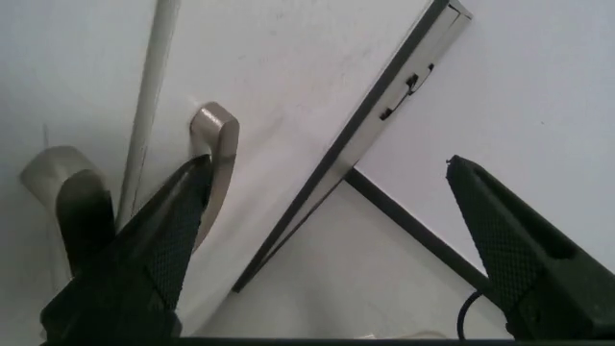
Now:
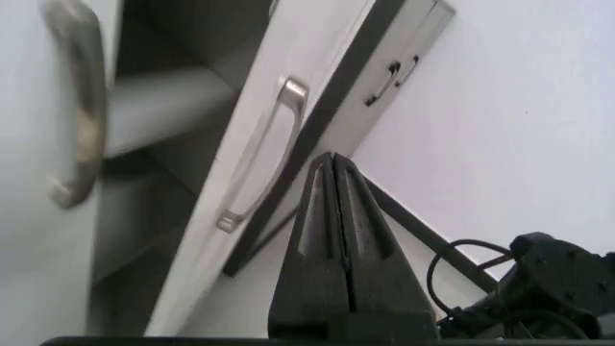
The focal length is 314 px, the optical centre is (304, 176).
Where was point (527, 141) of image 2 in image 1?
[540, 153]
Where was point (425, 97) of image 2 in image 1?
[436, 104]
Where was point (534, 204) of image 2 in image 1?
[544, 216]
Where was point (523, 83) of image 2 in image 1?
[539, 93]
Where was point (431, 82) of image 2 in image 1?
[444, 88]
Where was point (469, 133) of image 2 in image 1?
[480, 142]
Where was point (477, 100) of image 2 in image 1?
[490, 109]
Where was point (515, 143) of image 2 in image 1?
[528, 154]
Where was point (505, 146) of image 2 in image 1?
[518, 157]
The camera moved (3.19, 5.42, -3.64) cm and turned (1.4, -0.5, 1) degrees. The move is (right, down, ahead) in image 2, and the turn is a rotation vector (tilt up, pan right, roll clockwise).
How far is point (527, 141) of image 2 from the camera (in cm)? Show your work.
In image 1: (540, 153)
Lens distortion: small
Without the rotation = (540, 153) rotated by (-1.4, 0.5, -1) degrees = (544, 156)
Shift in x = 544 - 527 = 17 px
Pixels from centre = 544 - 304 = 240 px
Depth = (focal length * move right - pixels from centre * move ahead) / shift = (314 * 3.19 - 240 * (-3.64)) / 17 = (1001.66 - (-873.6)) / 17 = 1875.26 / 17 = 110.3 cm
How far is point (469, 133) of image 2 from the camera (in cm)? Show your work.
In image 1: (480, 142)
Lens distortion: small
Without the rotation = (480, 142) rotated by (-1.4, 0.5, -1) degrees = (483, 147)
Shift in x = 483 - 469 = 14 px
Pixels from centre = 483 - 304 = 179 px
Depth = (focal length * move right - pixels from centre * move ahead) / shift = (314 * 3.19 - 179 * (-3.64)) / 14 = (1001.66 - (-651.56)) / 14 = 1653.22 / 14 = 118.1 cm
